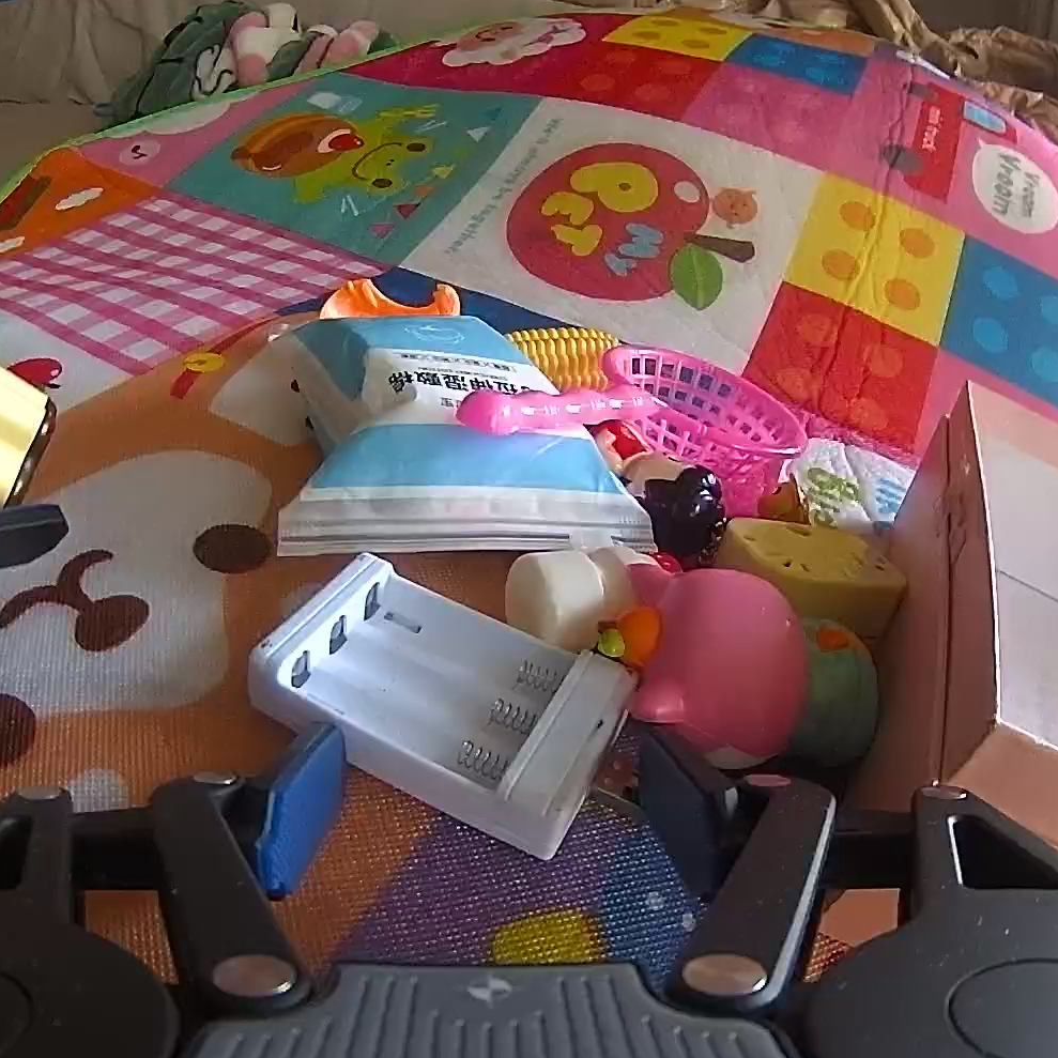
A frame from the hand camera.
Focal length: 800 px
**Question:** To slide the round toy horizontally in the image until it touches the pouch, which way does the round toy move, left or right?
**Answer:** Left

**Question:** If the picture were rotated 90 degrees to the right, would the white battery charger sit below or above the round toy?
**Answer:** Above

